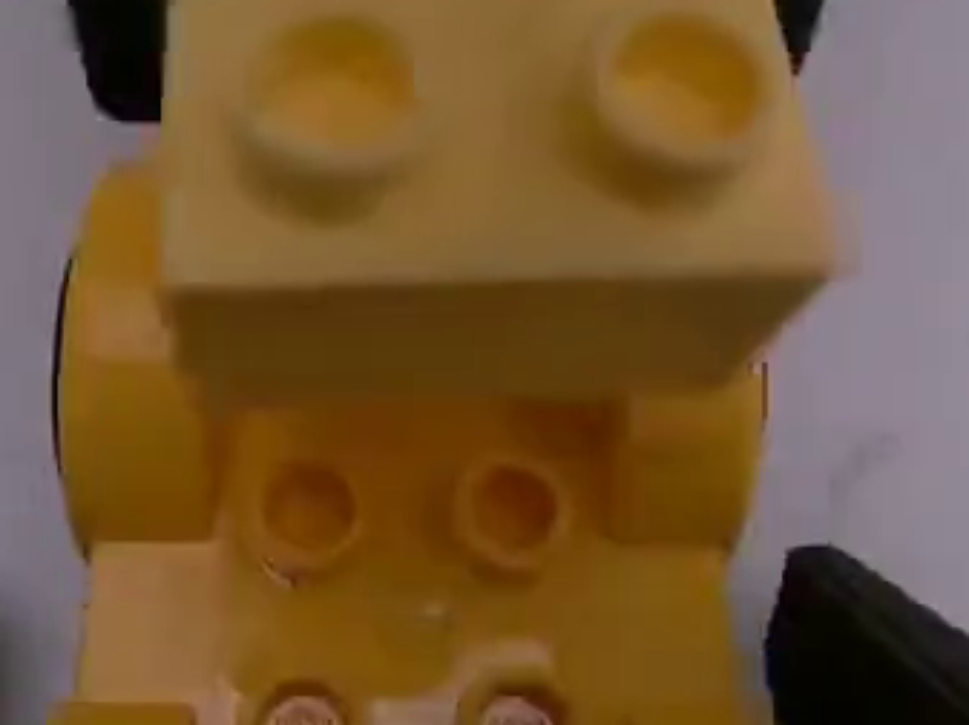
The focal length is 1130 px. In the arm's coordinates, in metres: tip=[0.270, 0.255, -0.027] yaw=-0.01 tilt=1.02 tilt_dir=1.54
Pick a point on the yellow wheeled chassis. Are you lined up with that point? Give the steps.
Yellow wheeled chassis: pixel (409, 608)
Spot straight below the gripper: (379, 616)
Error right in the image ≈ 0.002 m
Error up in the image ≈ -0.002 m
Image right, in the arm's axes = (cos(yaw), sin(yaw)) = (cos(-0.01), sin(-0.01)) = (1.000, -0.010)
Image up, in the arm's axes = (-sin(yaw), cos(yaw)) = (0.010, 1.000)
Move = error right * image right + error up * image up = 0.002 * (1.000, -0.010) + (-0.002) * (0.010, 1.000) = (0.002, -0.002) m
New position = tip + move = (0.270, 0.255) + (0.002, -0.002) = (0.272, 0.253) m
Length of the move = sqrt(0.002^2 + (-0.002)^2) = 0.003 m
Lined up (within 0.02 m)? 0.003 < 0.02, so yes
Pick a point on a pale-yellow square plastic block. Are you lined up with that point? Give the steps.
Pale-yellow square plastic block: pixel (487, 194)
Spot straight below the gripper: (379, 616)
Error right in the image ≈ 0.003 m
Error up in the image ≈ 0.007 m
Image right, in the arm's axes = (cos(yaw), sin(yaw)) = (cos(-0.01), sin(-0.01)) = (1.000, -0.010)
Image up, in the arm's axes = (-sin(yaw), cos(yaw)) = (0.010, 1.000)
Move = error right * image right + error up * image up = 0.003 * (1.000, -0.010) + 0.007 * (0.010, 1.000) = (0.003, 0.007) m
New position = tip + move = (0.270, 0.255) + (0.003, 0.007) = (0.273, 0.262) m
Length of the move = sqrt(0.003^2 + 0.007^2) = 0.008 m
Lined up (within 0.02 m)? 0.008 < 0.02, so yes
